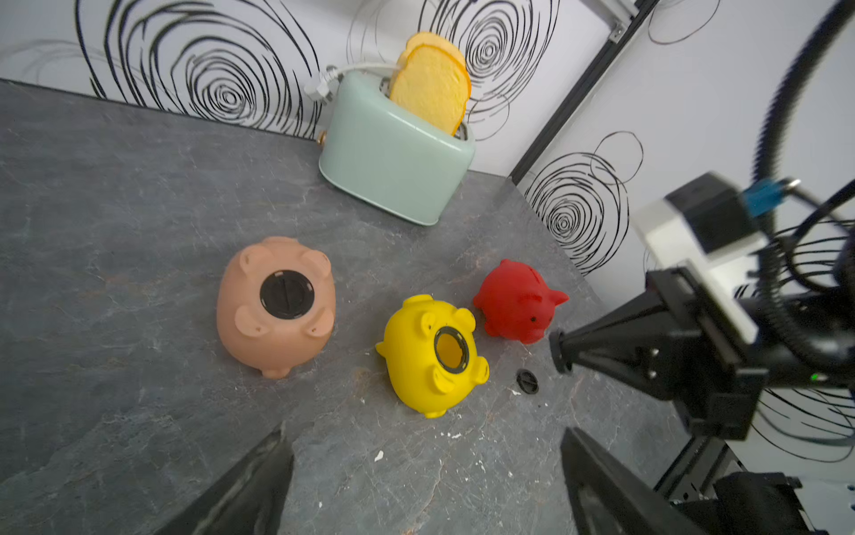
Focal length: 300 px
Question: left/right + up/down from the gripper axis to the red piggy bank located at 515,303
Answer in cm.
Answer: Right: 13.0 centimetres and down: 14.4 centimetres

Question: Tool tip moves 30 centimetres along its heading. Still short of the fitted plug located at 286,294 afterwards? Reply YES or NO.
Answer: NO

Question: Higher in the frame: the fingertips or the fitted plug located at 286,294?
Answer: The fitted plug located at 286,294

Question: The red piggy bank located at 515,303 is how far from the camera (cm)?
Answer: ~42.6 centimetres

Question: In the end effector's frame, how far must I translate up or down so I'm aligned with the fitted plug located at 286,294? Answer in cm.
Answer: Down: 4.9 centimetres

